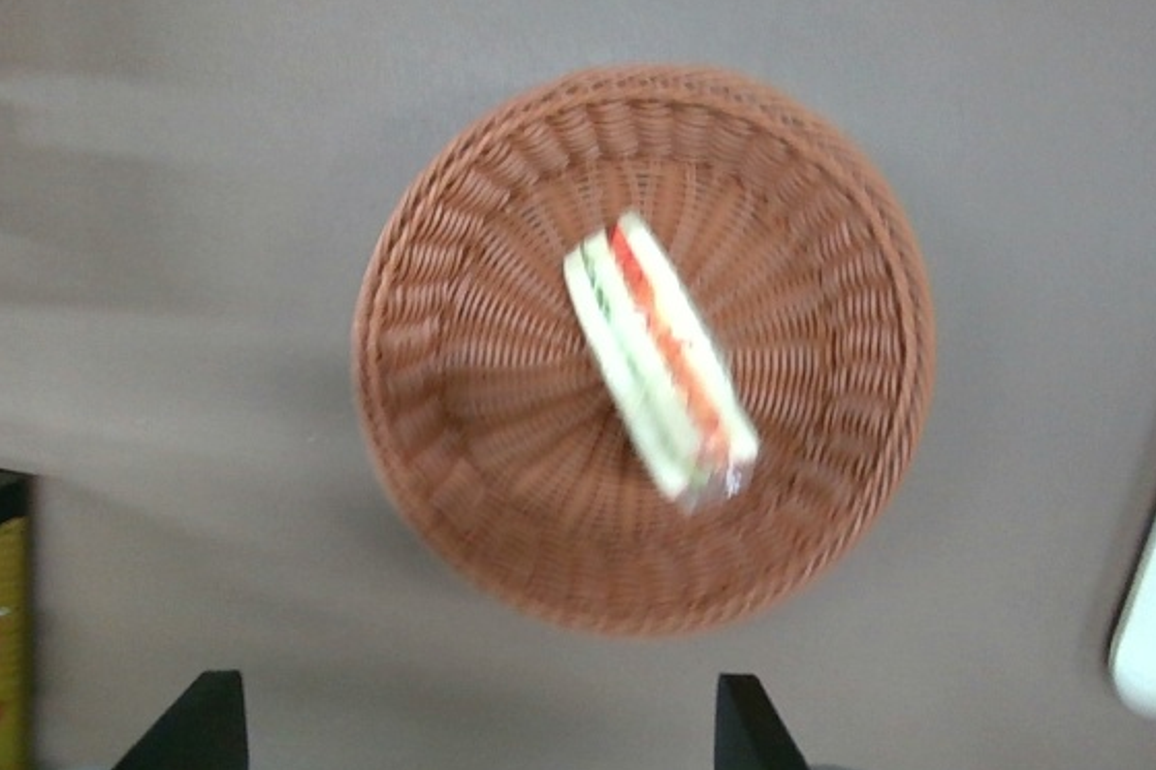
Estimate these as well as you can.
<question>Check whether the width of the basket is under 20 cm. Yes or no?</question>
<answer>No.</answer>
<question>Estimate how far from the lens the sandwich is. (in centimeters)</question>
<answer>36.5 cm.</answer>
